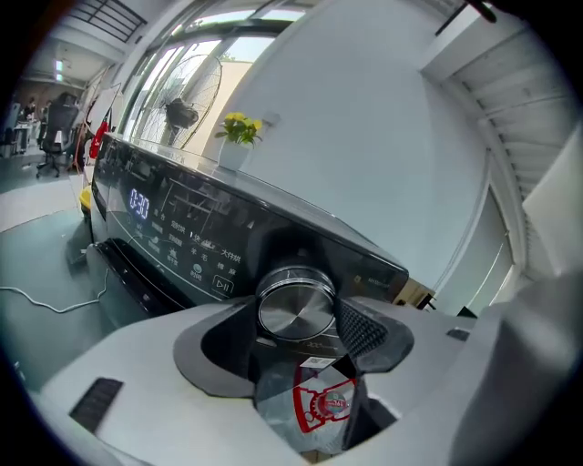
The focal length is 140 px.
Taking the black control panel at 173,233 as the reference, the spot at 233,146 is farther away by 19.2 cm.
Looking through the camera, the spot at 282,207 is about 9.4 cm away.
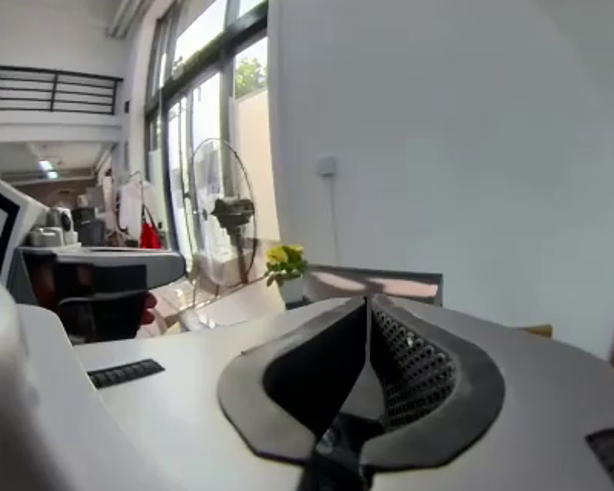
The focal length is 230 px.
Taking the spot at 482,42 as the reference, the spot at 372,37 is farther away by 26.6 cm.
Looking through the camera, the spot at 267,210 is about 182.9 cm away.
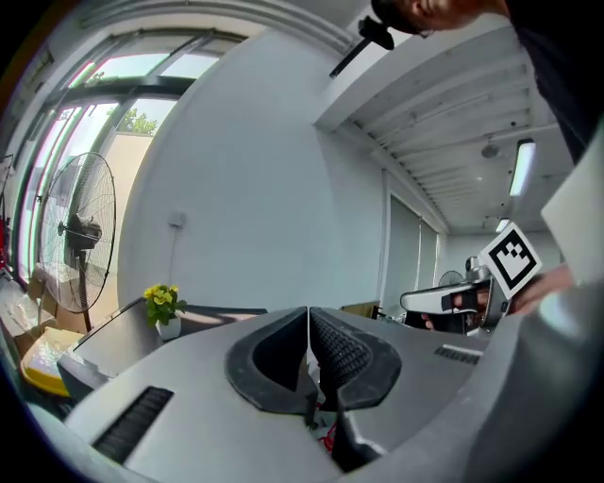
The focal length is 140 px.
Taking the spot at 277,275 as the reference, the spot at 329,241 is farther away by 23.6 cm.
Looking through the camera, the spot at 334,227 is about 125.3 cm away.
